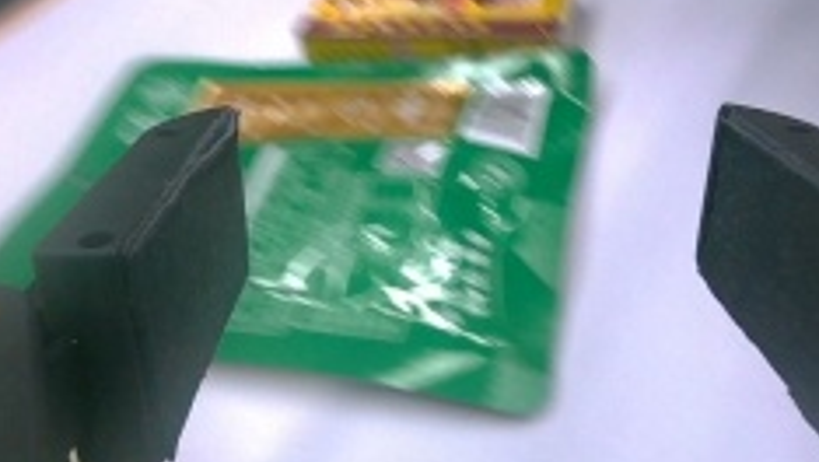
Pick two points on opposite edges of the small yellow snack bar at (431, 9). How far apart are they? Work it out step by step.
True size: about 12.5 cm
Opposite edges: (305, 13), (571, 6)
Size in pixels = sqrt((571 - 305)^2 + (13 - 6)^2) = 266 px
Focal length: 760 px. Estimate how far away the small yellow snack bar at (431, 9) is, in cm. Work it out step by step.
Distance from the camera = focal length * true size / size in pixels = 760 * 12.5 / 266 = 35.7 cm
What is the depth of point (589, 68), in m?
0.31
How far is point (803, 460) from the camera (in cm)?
20.4
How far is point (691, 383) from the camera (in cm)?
22.5
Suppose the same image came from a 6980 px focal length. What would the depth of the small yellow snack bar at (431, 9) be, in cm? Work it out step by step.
Distance from the camera = focal length * true size / size in pixels = 6980 * 12.5 / 266 = 328.0 cm
